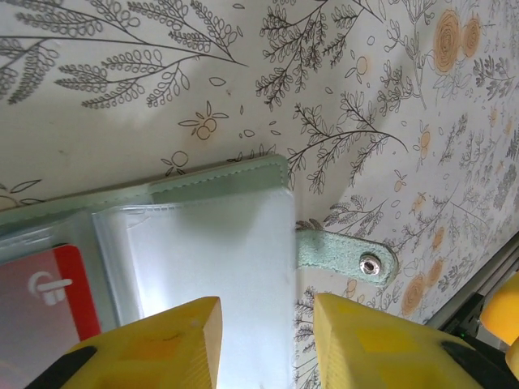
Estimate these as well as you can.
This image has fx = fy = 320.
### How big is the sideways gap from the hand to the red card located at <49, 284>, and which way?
Left by 2.3 inches.

